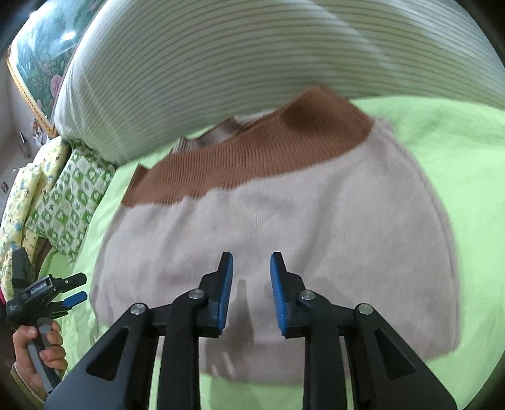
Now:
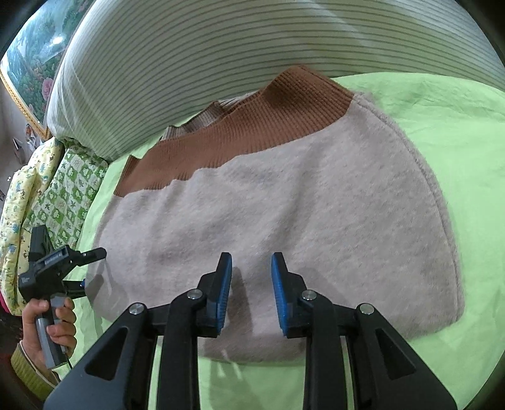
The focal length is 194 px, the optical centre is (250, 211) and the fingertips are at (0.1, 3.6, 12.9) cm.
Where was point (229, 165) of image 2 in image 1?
[245, 187]
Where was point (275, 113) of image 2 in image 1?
[293, 135]
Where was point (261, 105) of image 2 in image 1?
[279, 125]
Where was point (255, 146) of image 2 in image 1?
[272, 169]
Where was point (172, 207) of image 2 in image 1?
[184, 226]
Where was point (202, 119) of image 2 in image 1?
[217, 134]
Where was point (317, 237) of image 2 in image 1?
[332, 274]
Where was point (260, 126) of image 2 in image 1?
[277, 148]
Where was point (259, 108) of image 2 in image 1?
[277, 128]
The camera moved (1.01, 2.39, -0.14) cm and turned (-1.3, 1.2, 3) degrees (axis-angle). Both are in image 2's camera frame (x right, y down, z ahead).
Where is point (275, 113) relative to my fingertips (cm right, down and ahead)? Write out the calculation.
In image 1: (293, 135)
Lens distortion: too large to triangulate
Estimated depth ~ 19.6 cm
Right of the camera ~ 2.8 cm
Down from the camera ~ -11.0 cm
From the fingertips = (right, down, depth) - fingertips = (2.8, -11.0, 19.6) - (0.1, 3.6, 12.9) = (2.7, -14.6, 6.7) cm
Between the fingers? no
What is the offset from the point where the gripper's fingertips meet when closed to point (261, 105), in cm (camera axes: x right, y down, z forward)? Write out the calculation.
In image 1: (279, 125)
Lens distortion: too large to triangulate
Estimated depth ~ 20.3 cm
Right of the camera ~ 1.3 cm
Down from the camera ~ -12.4 cm
From the fingertips = (right, down, depth) - fingertips = (1.3, -12.4, 20.3) - (0.1, 3.6, 12.9) = (1.2, -16.0, 7.4) cm
Between the fingers? no
